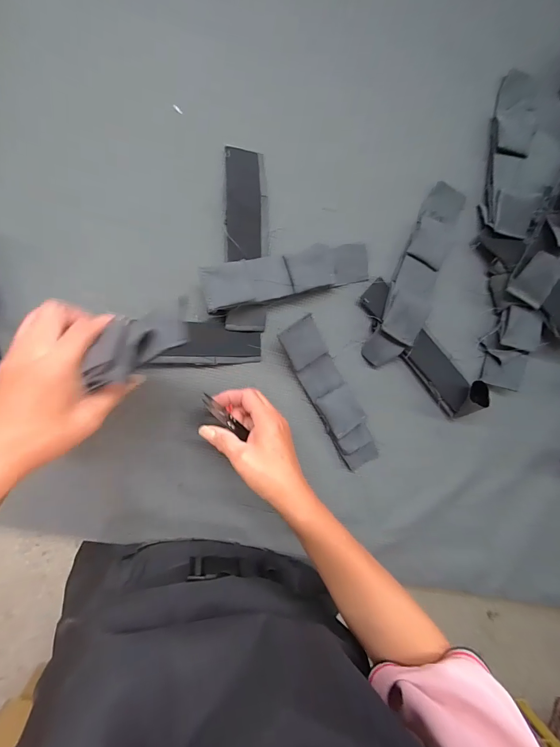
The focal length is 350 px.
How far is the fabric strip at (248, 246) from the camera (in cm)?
38.5
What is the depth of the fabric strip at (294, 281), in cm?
38.3
